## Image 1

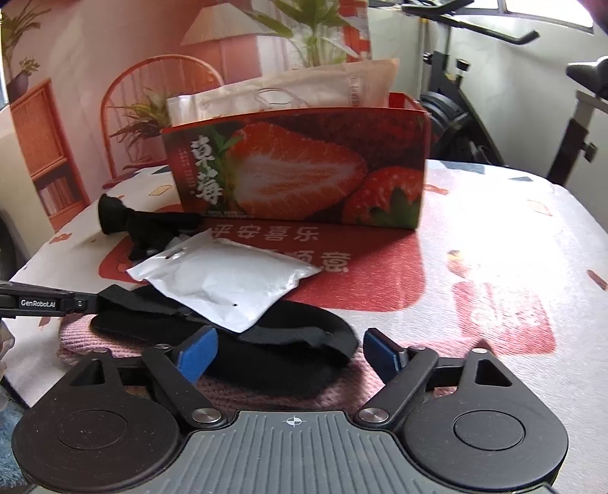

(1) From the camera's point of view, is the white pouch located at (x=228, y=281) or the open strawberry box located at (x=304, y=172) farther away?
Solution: The farther one is the open strawberry box.
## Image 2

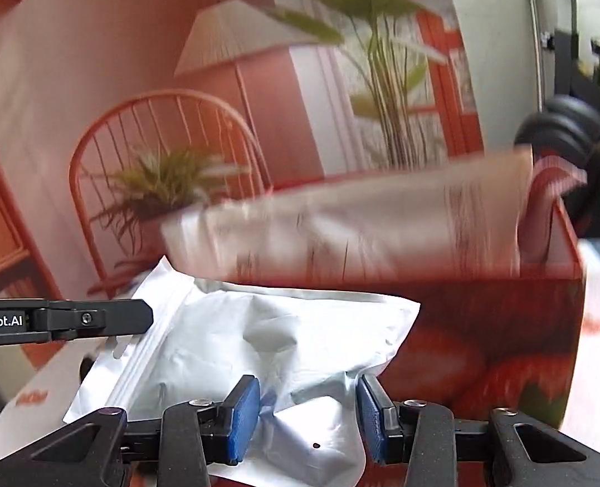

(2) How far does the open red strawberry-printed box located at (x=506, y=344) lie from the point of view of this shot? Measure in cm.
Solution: The open red strawberry-printed box located at (x=506, y=344) sits about 22.2 cm away.
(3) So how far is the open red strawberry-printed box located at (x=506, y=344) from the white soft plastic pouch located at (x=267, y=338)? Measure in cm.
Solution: Estimated: 15.0 cm.
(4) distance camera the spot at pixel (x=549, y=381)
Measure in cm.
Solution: The camera is 22.0 cm from the spot at pixel (x=549, y=381).
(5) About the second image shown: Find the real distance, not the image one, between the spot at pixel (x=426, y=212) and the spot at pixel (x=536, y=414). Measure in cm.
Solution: The distance is about 15.9 cm.
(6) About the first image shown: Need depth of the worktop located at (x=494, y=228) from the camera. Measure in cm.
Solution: Approximately 28.0 cm.
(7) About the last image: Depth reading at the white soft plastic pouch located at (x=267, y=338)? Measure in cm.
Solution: The white soft plastic pouch located at (x=267, y=338) sits about 16.4 cm away.
